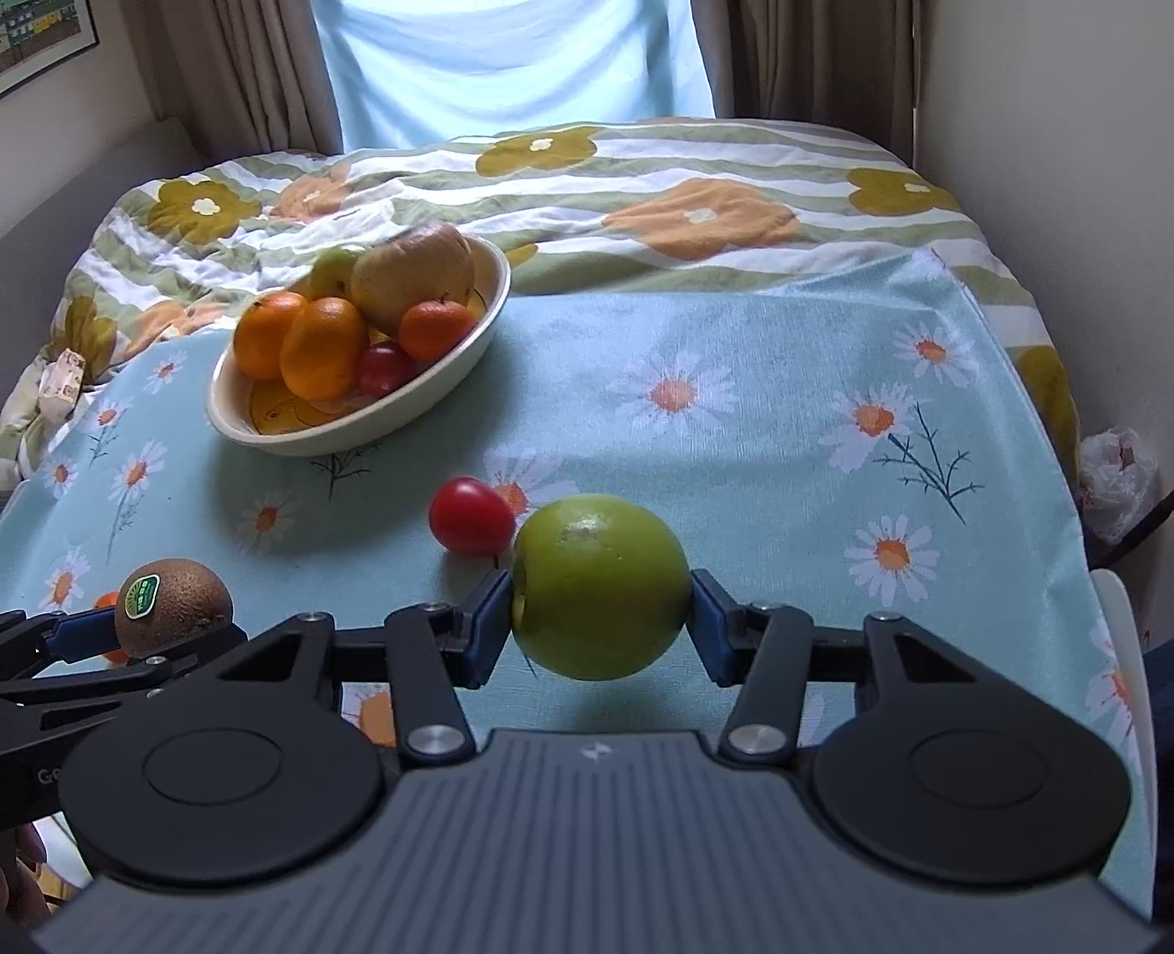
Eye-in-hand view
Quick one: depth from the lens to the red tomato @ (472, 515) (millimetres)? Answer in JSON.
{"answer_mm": 206}

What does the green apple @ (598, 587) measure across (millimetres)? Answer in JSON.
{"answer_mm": 42}

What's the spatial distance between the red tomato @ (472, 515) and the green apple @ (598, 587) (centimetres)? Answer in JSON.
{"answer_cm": 9.9}

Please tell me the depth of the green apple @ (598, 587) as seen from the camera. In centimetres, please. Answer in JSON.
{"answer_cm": 11.9}

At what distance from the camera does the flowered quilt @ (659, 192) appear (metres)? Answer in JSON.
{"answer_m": 0.837}

